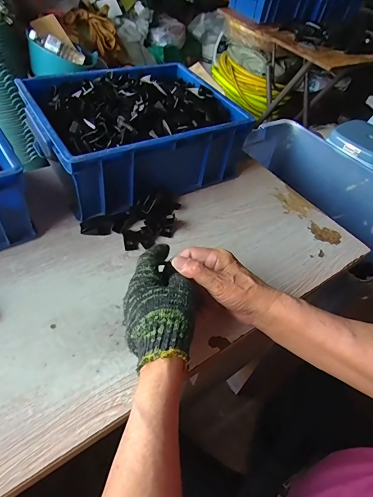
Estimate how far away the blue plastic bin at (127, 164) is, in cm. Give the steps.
Opposite edges: (27, 122), (254, 122)
Real size ~ 42.0 cm
Size in pixels = 254 - 27 = 227 px
Focal length ~ 320 px
Depth = focal length * real size / size in pixels = 320 * 42.0 / 227 = 59.2 cm
